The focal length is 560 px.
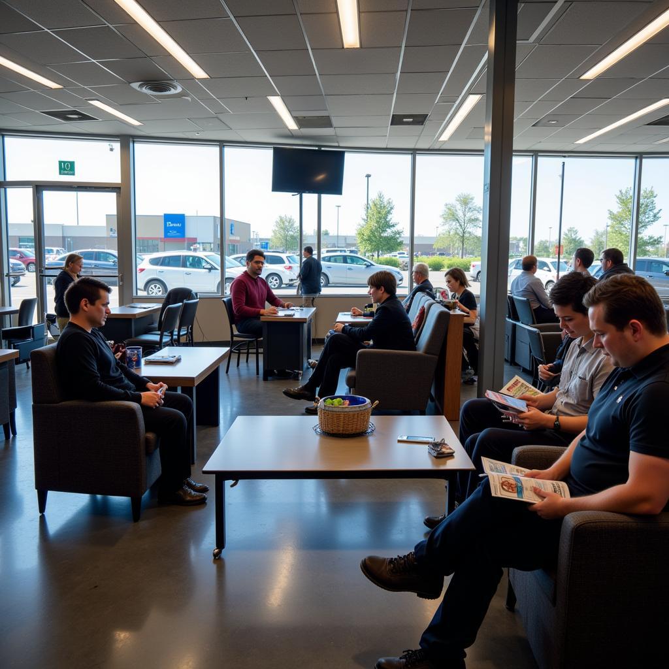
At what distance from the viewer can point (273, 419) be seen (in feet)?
10.2

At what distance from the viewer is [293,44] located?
191 inches

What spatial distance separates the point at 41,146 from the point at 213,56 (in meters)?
4.61

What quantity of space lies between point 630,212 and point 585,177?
38.0 inches

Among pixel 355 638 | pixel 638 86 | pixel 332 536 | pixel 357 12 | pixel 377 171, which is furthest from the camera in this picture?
pixel 377 171

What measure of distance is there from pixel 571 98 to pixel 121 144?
6202mm

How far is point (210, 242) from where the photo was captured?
8.95 m

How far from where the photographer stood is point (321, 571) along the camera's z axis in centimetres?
241

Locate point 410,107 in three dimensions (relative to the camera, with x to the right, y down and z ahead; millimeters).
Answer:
(911, -2716, 6719)

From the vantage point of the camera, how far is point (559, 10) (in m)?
4.16

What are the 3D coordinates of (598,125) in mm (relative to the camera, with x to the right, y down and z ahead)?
(3528, -2802, 7516)

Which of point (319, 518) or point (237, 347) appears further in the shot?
point (237, 347)

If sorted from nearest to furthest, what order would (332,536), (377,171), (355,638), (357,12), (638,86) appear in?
(355,638) < (332,536) < (357,12) < (638,86) < (377,171)

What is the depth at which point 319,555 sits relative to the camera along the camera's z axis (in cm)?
254

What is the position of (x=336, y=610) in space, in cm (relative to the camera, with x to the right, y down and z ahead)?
(1, 106, 215)

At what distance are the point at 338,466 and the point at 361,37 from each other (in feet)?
12.6

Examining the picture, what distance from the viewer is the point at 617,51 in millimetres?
5035

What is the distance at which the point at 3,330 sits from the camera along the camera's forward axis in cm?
611

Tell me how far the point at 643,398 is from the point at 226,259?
8081 mm

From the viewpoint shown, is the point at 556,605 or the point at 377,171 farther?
the point at 377,171

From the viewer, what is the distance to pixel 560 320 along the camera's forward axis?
2594mm

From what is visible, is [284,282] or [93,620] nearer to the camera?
[93,620]

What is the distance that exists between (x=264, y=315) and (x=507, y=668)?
462 cm
